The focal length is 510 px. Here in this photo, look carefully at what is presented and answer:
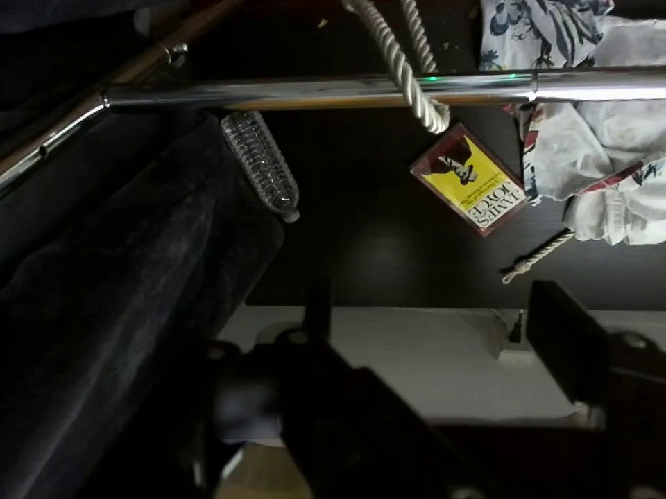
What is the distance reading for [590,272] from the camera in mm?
978

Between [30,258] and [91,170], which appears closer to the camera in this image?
[30,258]

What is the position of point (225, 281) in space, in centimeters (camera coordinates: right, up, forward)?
(-13.8, -4.0, 65.1)

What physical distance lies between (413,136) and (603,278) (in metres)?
0.483

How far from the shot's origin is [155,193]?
1.790ft

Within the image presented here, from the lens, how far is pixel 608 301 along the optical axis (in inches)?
40.13

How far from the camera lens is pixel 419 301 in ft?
3.515

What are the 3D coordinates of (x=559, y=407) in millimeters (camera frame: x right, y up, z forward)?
(517, -363, 1159)

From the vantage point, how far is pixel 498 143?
2.725ft

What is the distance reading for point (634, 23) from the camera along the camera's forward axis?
0.680 m

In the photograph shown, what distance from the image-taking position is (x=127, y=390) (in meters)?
0.447

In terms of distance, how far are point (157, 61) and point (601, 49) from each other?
57.7 centimetres

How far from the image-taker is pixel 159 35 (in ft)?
1.699

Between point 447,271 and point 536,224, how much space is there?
18.9 centimetres

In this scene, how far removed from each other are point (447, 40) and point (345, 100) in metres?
0.445

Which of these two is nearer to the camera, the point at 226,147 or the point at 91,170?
the point at 91,170
